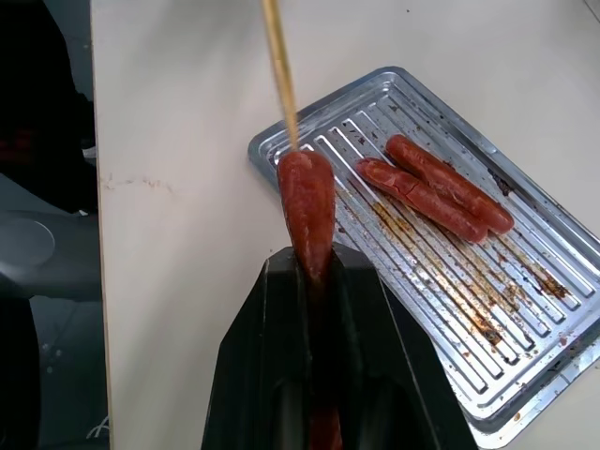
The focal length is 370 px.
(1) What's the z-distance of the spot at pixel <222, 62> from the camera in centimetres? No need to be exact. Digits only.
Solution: 29
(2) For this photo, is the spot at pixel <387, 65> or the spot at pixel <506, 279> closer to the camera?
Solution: spot at pixel <506, 279>
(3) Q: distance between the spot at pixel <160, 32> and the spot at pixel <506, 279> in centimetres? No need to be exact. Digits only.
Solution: 32
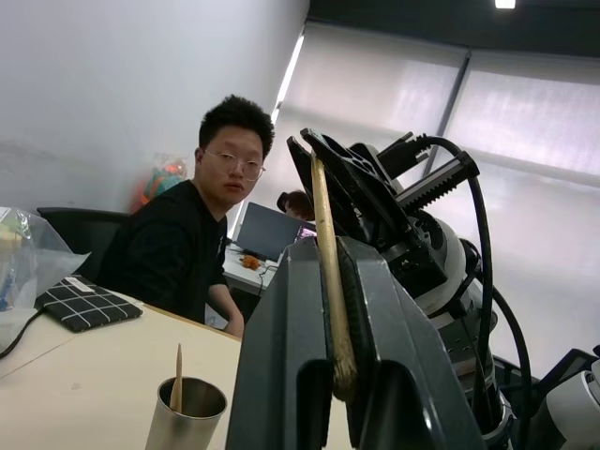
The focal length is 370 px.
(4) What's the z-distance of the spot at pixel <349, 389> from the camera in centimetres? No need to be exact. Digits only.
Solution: 6
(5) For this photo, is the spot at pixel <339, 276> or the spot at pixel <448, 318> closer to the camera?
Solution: spot at pixel <339, 276>
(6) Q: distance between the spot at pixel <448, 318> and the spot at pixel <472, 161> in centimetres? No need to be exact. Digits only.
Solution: 11
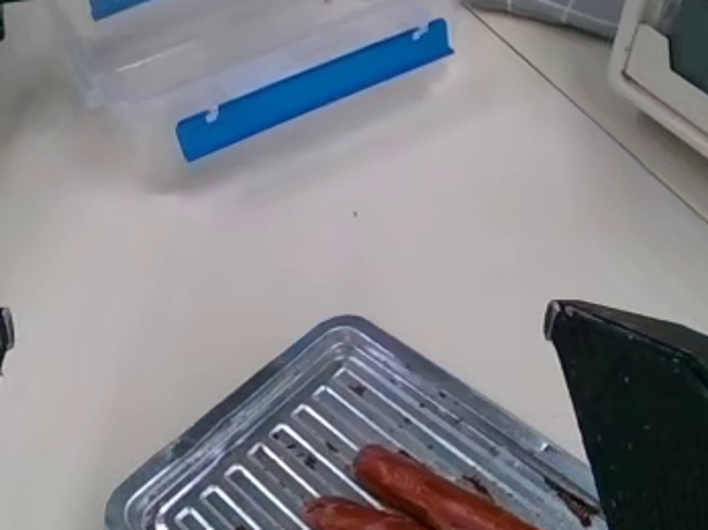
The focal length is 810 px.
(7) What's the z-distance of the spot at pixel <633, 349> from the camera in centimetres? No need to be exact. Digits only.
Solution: 9
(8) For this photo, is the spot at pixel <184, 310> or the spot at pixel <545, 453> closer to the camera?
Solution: spot at pixel <545, 453>
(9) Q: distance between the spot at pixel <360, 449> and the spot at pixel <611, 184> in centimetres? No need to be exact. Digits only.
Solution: 19
